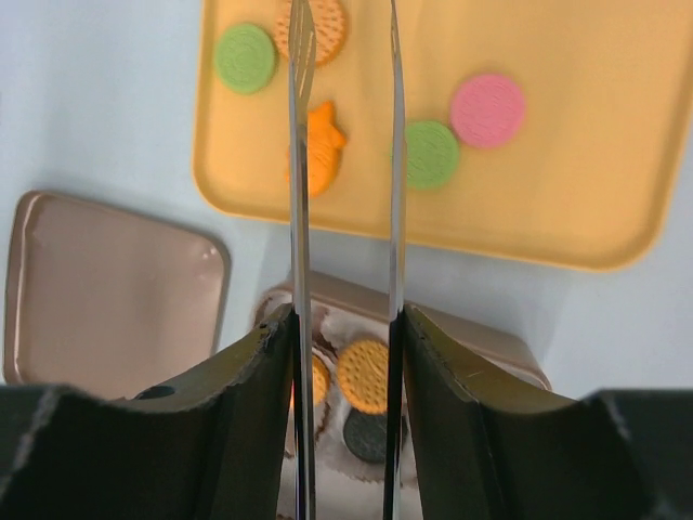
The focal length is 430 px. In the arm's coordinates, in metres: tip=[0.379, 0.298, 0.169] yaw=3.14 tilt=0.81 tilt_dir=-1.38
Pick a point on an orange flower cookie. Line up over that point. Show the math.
Orange flower cookie: at (322, 146)
Where the gripper would land: (394, 264)
Gap right in the picture ≈ -0.045 m
Gap up in the picture ≈ 0.079 m
Picture right, in the arm's axes = (cos(yaw), sin(yaw)) = (cos(3.14), sin(3.14)) = (-1.000, 0.002)
Picture up, in the arm's axes = (-sin(yaw), cos(yaw)) = (-0.002, -1.000)
Move = gap right × picture right + gap up × picture up = -0.045 × (-1.000, 0.002) + 0.079 × (-0.002, -1.000) = (0.045, -0.079) m
Target = tip + move = (0.379, 0.298) + (0.045, -0.079) = (0.424, 0.219) m
Distance to move = √(0.045² + (-0.079)²) = 0.091 m
Already lined up (within 0.02 m)? 0.091 ≥ 0.02, so no
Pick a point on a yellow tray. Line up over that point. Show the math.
Yellow tray: at (585, 174)
Where the gripper would land: (394, 264)
Gap right in the picture ≈ 0.119 m
Gap up in the picture ≈ 0.058 m
Picture right, in the arm's axes = (cos(yaw), sin(yaw)) = (cos(3.14), sin(3.14)) = (-1.000, 0.002)
Picture up, in the arm's axes = (-sin(yaw), cos(yaw)) = (-0.002, -1.000)
Move = gap right × picture right + gap up × picture up = 0.119 × (-1.000, 0.002) + 0.058 × (-0.002, -1.000) = (-0.119, -0.058) m
Target = tip + move = (0.379, 0.298) + (-0.119, -0.058) = (0.260, 0.240) m
Distance to move = √((-0.119)² + (-0.058)²) = 0.132 m
Already lined up (within 0.02 m)? 0.132 ≥ 0.02, so no
